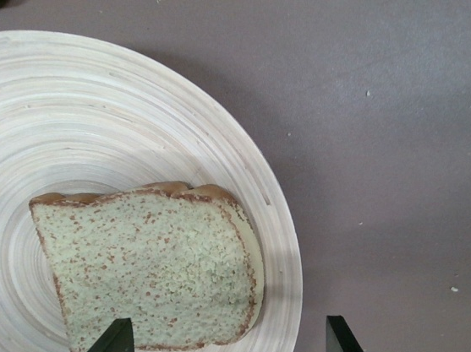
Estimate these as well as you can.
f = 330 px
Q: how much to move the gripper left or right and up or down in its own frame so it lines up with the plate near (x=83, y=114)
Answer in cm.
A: Move the gripper 9.2 centimeters to the left and 11.0 centimeters up.
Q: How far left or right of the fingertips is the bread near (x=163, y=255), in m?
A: Best guess: 0.044 meters to the left.
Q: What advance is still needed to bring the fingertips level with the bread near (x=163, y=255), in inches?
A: Around 1.8 inches to go.
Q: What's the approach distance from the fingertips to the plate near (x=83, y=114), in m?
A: 0.049 meters forward.
